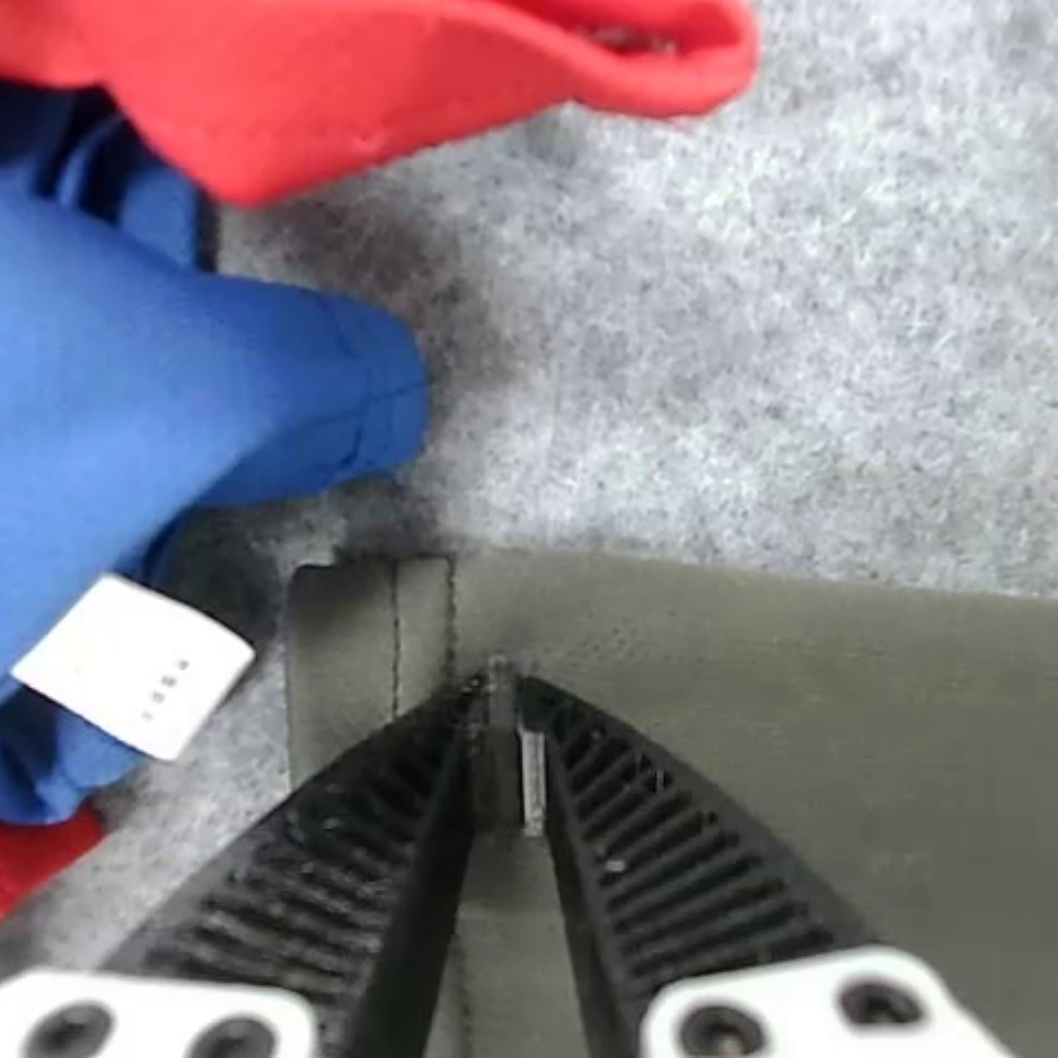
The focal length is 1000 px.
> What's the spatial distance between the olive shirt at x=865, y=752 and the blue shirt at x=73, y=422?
3.7 inches
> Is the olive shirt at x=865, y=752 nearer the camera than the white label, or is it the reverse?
The white label
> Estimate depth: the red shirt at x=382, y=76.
3.0 inches
